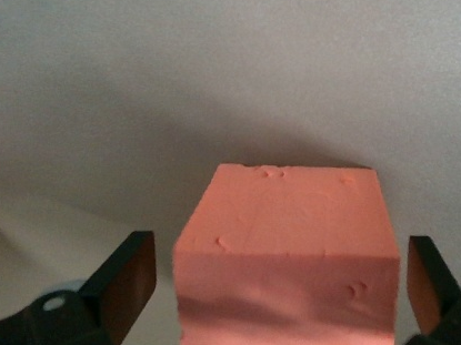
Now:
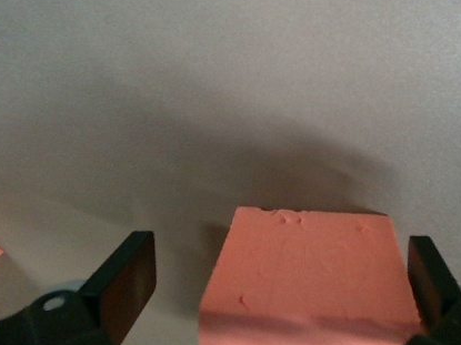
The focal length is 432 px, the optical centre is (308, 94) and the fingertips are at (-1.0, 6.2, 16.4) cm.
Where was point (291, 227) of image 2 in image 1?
[273, 180]
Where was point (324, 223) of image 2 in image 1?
[307, 176]
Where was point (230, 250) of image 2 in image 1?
[209, 199]
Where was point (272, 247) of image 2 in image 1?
[253, 197]
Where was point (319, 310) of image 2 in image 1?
[297, 249]
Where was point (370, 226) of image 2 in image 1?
[354, 178]
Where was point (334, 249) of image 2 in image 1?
[316, 197]
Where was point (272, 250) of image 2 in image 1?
[252, 199]
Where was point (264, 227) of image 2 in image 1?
[246, 180]
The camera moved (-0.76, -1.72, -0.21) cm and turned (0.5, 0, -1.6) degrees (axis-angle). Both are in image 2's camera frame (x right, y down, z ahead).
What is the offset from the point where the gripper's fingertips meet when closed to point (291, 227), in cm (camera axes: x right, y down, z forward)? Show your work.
Same point in image 1: (273, 180)
Lens distortion: small
Without the rotation = (273, 180) rotated by (-0.5, 0, 1.6) degrees = (270, 183)
Parallax in y = 183 − 227 = -44 px
Pixels from centre = 183 − 94 = 89 px
Depth = (focal length × move down − pixels from centre × move ahead) ÷ parallax = (432 × (-1.72) − 89 × (-0.21)) ÷ (-44) = (-743.04 − (-18.69)) ÷ (-44) = -724.35 ÷ (-44) = 16.5 cm
Right of the camera = (x − centre x) × depth ÷ focal length = (291 − 308) × 16.5 ÷ 432 = -0.6 cm
Down from the camera = (y − centre y) × depth ÷ focal length = (227 − 94) × 16.5 ÷ 432 = 5.1 cm
From the fingertips = (right, down, depth) − fingertips = (-0.6, 5.1, 16.5) − (-1.0, 6.2, 16.4) = (0.4, -1.1, 0.1) cm
Is that point where the fingertips would close? maybe
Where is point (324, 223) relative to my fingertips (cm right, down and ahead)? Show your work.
Same point in image 1: (307, 176)
Lens distortion: small
Without the rotation = (307, 176) rotated by (-0.5, 0, 1.6) degrees = (305, 180)
Parallax in y = 180 − 223 = -43 px
Pixels from centre = 180 − 94 = 86 px
Depth = (focal length × move down − pixels from centre × move ahead) ÷ parallax = (432 × (-1.72) − 86 × (-0.21)) ÷ (-43) = (-743.04 − (-18.06)) ÷ (-43) = -724.98 ÷ (-43) = 16.9 cm
Right of the camera = (x − centre x) × depth ÷ focal length = (324 − 308) × 16.9 ÷ 432 = 0.6 cm
Down from the camera = (y − centre y) × depth ÷ focal length = (223 − 94) × 16.9 ÷ 432 = 5.0 cm
From the fingertips = (right, down, depth) − fingertips = (0.6, 5.0, 16.9) − (-1.0, 6.2, 16.4) = (1.6, -1.2, 0.5) cm
Is that point where the fingertips would close? maybe
